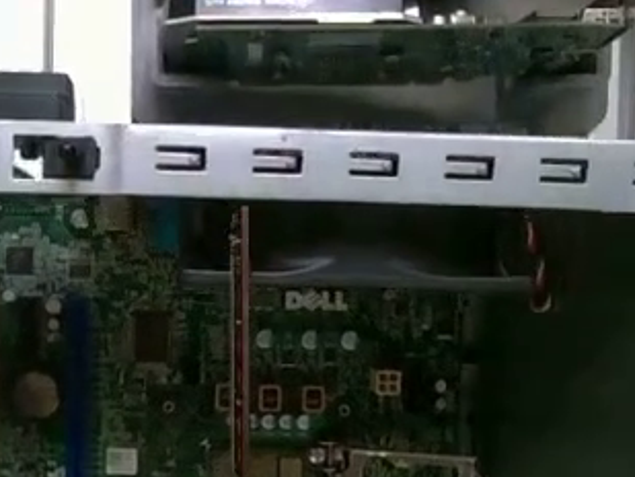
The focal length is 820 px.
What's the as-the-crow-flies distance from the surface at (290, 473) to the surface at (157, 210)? Around 12.5 cm, point to point.
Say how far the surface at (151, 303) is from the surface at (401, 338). 10.8 cm or so.
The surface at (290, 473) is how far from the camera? The depth is 34.2 cm.
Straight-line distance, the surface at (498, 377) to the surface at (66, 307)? Roughly 18.1 cm in a straight line.
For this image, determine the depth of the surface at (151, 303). That's 33.9 cm.
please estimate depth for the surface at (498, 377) About 34.4 cm.
